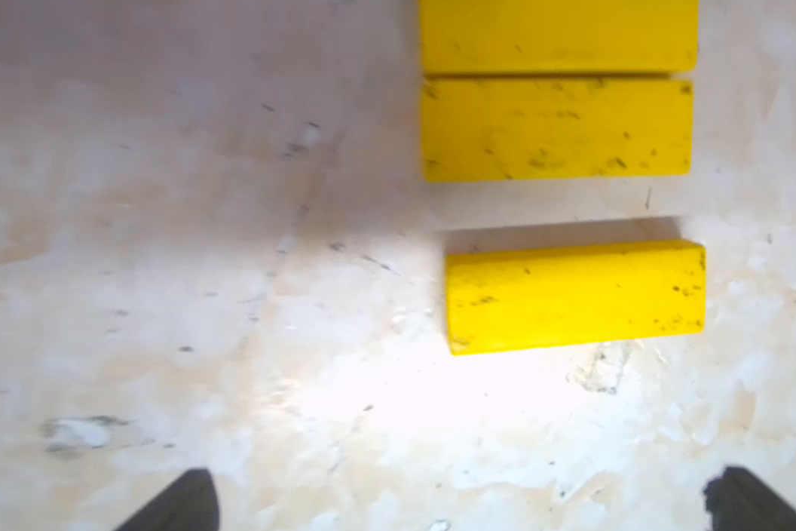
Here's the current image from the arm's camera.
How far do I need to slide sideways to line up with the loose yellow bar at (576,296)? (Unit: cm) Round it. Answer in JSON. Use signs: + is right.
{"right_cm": 4}
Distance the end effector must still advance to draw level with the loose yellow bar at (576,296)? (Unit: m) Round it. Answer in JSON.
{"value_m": 0.08}
